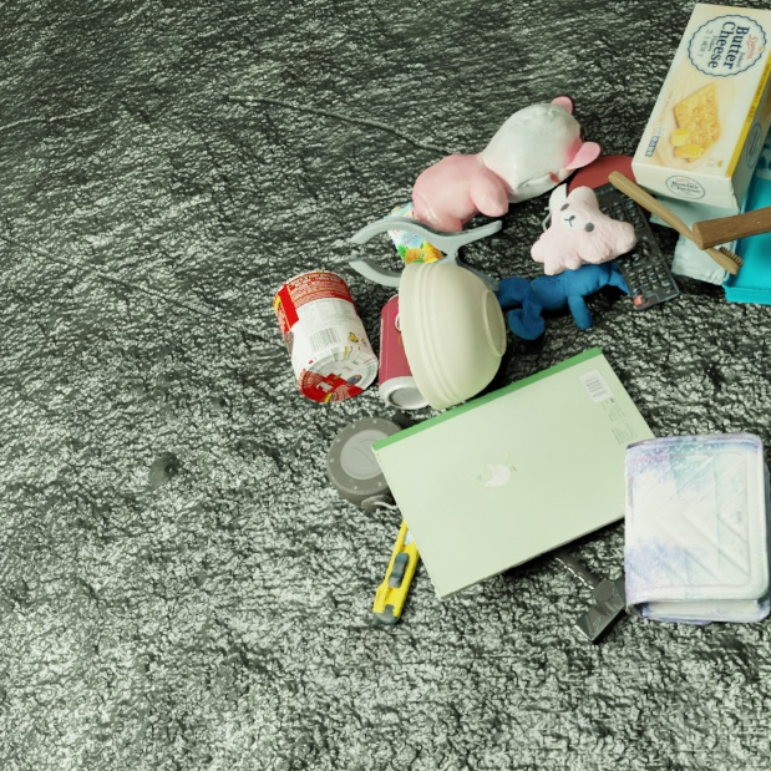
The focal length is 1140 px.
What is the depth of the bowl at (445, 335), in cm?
113.8
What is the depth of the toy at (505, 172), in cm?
125.6
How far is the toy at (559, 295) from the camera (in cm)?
117.5
